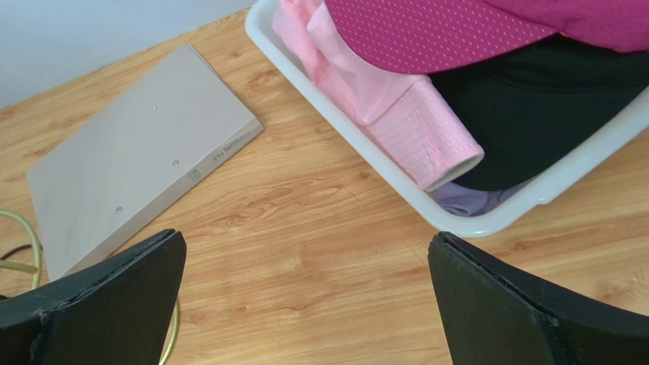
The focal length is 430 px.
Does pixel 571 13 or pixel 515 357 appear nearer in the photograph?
pixel 515 357

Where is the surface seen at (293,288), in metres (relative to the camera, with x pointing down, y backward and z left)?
(0.103, -0.417, 0.030)

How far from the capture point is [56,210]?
547 millimetres

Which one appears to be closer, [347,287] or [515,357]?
[515,357]

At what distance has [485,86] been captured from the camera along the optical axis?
287 millimetres

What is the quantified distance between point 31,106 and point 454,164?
2.376ft

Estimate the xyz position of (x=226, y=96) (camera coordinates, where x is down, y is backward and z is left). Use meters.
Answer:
(-0.110, -0.546, 0.126)

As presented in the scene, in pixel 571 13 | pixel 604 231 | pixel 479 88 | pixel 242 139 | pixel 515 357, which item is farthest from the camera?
pixel 242 139

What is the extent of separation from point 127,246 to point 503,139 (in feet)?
1.389

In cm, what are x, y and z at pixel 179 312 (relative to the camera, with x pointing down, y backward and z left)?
(13.6, -44.1, 15.1)

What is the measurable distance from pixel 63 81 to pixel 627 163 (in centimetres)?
77.8

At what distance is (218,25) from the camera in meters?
0.641

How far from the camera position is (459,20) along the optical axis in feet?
0.870

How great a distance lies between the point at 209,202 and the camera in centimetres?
49.5

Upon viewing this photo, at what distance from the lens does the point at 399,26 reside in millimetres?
278

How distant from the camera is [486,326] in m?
0.101

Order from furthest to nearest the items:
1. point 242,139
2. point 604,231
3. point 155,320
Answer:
point 242,139 → point 604,231 → point 155,320

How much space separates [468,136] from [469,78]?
0.051 meters

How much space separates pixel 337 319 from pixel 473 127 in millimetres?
208

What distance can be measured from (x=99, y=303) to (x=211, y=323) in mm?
360

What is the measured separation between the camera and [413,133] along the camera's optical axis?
28.9cm

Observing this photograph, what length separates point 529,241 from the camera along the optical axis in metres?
0.375

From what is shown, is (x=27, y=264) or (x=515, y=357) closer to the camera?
(x=515, y=357)
